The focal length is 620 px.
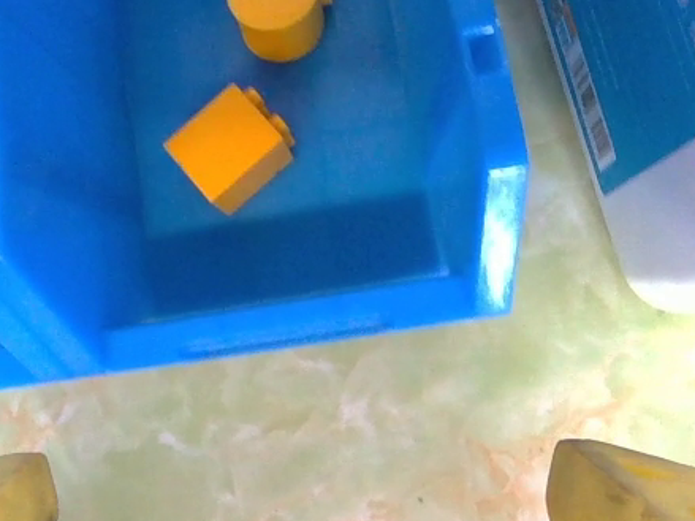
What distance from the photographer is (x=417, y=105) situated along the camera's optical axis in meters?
0.260

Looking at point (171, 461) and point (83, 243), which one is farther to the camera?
point (171, 461)

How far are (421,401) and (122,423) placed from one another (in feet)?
0.425

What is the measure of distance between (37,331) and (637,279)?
0.215 m

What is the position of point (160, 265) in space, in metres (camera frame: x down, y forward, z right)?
(0.002, 0.269, -0.083)

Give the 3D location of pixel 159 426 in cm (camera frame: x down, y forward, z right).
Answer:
(7.2, 26.4, -8.2)

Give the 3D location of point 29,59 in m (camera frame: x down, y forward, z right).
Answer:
(-0.067, 0.193, -0.106)

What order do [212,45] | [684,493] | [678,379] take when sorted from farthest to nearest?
[212,45], [678,379], [684,493]

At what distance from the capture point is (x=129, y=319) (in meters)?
0.239

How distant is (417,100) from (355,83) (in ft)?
0.105

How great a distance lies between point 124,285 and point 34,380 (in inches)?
1.94

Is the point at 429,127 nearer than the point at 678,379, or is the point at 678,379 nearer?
the point at 429,127

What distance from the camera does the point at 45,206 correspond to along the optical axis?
0.189 meters

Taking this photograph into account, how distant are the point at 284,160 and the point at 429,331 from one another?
9.5 centimetres

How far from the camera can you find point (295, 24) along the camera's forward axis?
0.812 feet

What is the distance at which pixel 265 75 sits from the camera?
0.276 m

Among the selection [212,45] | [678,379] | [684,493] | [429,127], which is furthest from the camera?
[212,45]

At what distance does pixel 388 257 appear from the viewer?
0.265 metres

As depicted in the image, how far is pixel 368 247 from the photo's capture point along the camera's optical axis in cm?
26.6

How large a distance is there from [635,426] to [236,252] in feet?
0.579

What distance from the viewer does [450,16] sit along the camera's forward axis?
0.544 ft

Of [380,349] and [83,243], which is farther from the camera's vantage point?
[380,349]

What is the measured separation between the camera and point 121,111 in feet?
0.885
